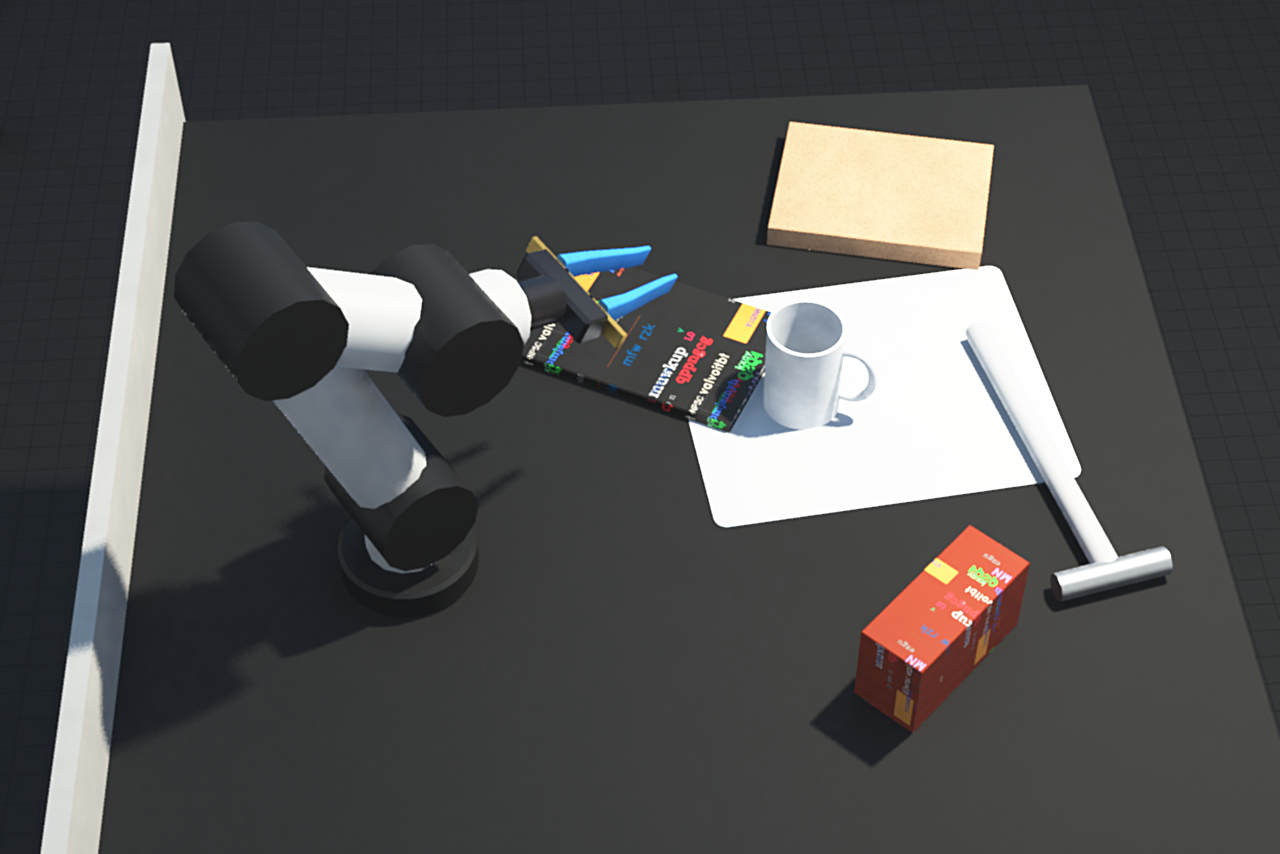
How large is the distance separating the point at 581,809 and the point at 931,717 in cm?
32.3

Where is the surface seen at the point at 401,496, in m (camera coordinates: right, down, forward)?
(-0.209, 0.061, 1.962)

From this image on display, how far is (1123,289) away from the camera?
92.18 inches

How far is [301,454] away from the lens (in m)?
2.19

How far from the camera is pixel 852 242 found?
2.36 meters

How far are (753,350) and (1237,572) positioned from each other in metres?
1.28

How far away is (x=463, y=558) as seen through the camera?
6.770 feet

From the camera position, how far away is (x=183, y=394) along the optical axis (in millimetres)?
2248

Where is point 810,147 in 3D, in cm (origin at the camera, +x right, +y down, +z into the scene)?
(18.6, -30.5, 244.9)

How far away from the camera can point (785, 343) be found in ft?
7.28

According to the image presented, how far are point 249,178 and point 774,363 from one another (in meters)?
0.67

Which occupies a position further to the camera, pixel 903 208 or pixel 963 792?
pixel 903 208

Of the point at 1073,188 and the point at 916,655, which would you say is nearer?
the point at 916,655

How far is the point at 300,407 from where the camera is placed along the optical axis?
182.5cm

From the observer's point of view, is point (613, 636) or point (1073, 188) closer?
point (613, 636)

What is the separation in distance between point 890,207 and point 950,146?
12.1 centimetres

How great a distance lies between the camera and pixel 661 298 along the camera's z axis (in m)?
2.32
